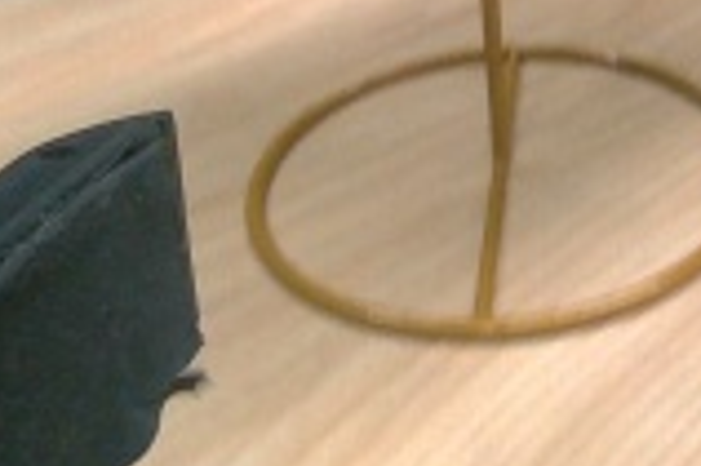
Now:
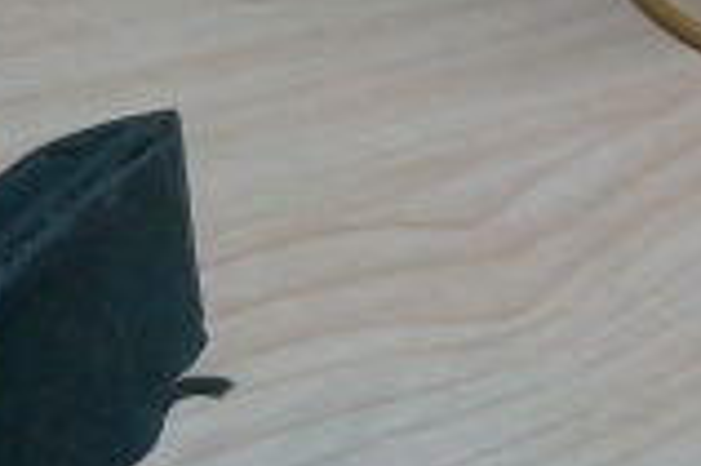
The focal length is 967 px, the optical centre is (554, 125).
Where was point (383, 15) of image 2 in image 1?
hidden
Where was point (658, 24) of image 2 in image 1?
[297, 295]
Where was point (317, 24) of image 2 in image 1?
out of view
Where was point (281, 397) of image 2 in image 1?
out of view
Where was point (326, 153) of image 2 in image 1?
out of view
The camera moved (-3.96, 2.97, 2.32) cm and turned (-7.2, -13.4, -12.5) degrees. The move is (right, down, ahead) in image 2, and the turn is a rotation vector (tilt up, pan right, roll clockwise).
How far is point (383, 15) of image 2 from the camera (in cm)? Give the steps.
In image 1: hidden, so can't triangulate
Depth by eye ≈ 25.8 cm
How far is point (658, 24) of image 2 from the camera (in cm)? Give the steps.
In image 1: (297, 295)
Lens distortion: small
With the camera's turn undone = (297, 295) rotated by (7.2, 13.4, 12.5) degrees = (513, 136)
Parallax in x = 513 − 658 = -145 px
Pixels from centre = 513 − 554 = -41 px
Depth = (focal length × move right − pixels from centre × move ahead) ÷ parallax = (967 × (-3.96) − (-41) × 2.32) ÷ (-145) = (-3829.32 − (-95.12)) ÷ (-145) = -3734.2 ÷ (-145) = 25.8 cm
